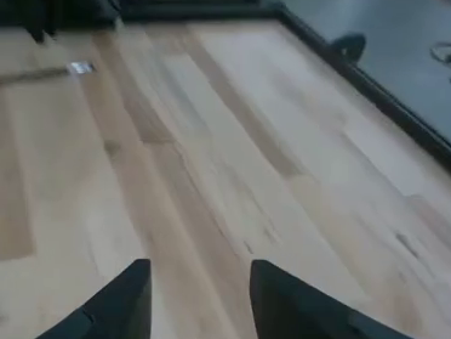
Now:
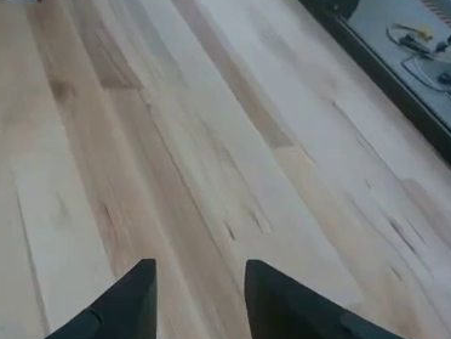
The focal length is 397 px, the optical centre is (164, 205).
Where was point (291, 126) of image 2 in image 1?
[302, 160]
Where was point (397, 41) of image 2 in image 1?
[443, 60]
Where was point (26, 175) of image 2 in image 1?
[90, 214]
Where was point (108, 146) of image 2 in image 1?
[149, 188]
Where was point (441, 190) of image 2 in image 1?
[449, 203]
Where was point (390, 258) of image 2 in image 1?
[393, 263]
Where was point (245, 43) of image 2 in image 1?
[261, 93]
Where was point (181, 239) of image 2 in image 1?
[208, 255]
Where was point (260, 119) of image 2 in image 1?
[274, 156]
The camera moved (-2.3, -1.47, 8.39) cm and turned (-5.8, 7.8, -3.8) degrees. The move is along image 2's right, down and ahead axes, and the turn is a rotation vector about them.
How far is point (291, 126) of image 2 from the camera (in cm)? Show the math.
In image 1: (302, 160)
Lens distortion: small
Without the rotation = (302, 160) rotated by (5.8, -7.8, 3.8) degrees = (249, 128)
Disparity in x = 249 - 291 = -42 px
Pixels from centre = 249 - 164 = 85 px
Depth = (focal length * move right - pixels from centre * move ahead) / disparity = (397 * (-2.3) - 85 * 8.39) / (-42) = (-913.1 - 713.15) / (-42) = -1626.25 / (-42) = 38.7 cm
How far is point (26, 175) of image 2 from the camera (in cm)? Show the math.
In image 1: (90, 214)
Lens distortion: small
Without the rotation = (90, 214) rotated by (5.8, -7.8, 3.8) degrees = (33, 166)
Disparity in y = 166 - 175 = -9 px, too small to triangulate
Estimated depth ~ 26.9 cm
